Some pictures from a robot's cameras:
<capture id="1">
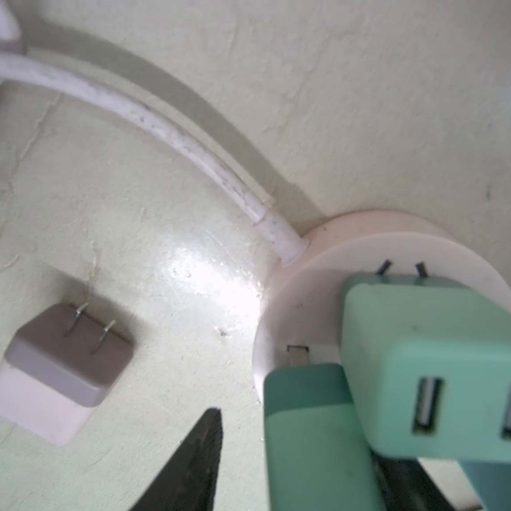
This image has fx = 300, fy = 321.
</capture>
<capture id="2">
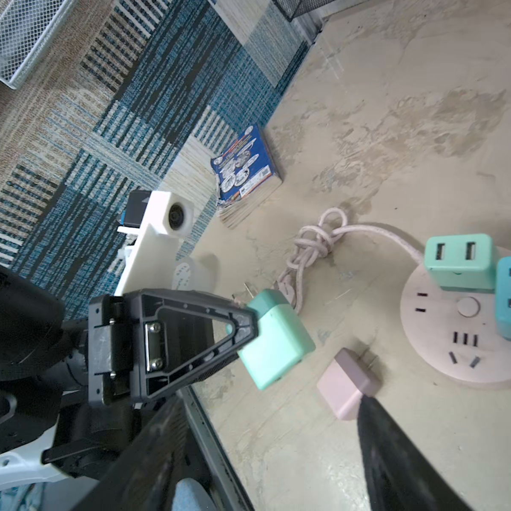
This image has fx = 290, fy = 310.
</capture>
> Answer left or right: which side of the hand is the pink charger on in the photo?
right
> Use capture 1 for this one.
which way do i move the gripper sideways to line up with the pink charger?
left
